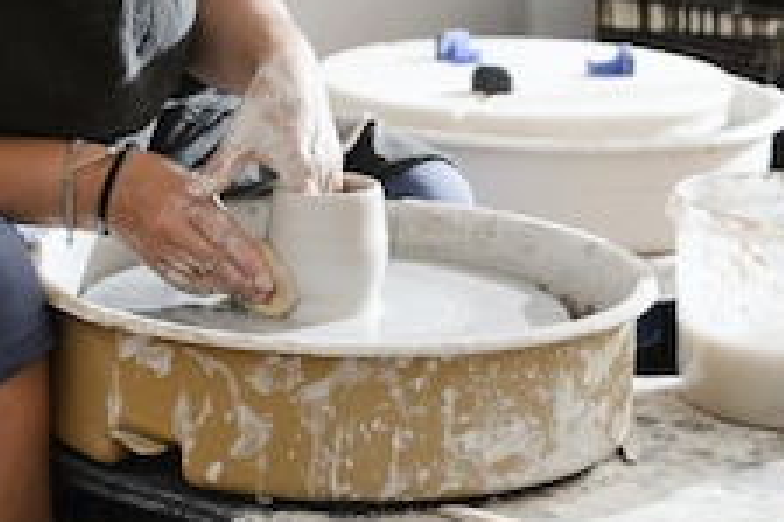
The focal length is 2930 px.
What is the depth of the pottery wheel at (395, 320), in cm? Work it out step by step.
Edge pixels: (89, 302), (563, 302)
Physical span ~ 34.3 cm
Span in the image = 563 - 89 = 474 px
Distance from the camera = focal length * physical span / span in the image = 2930 * 34.3 / 474 = 212.0 cm
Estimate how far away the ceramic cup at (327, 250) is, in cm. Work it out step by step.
Edge pixels: (347, 176), (347, 320)
Physical span ~ 10.1 cm
Span in the image = 320 - 176 = 144 px
Distance from the camera = focal length * physical span / span in the image = 2930 * 10.1 / 144 = 205.5 cm
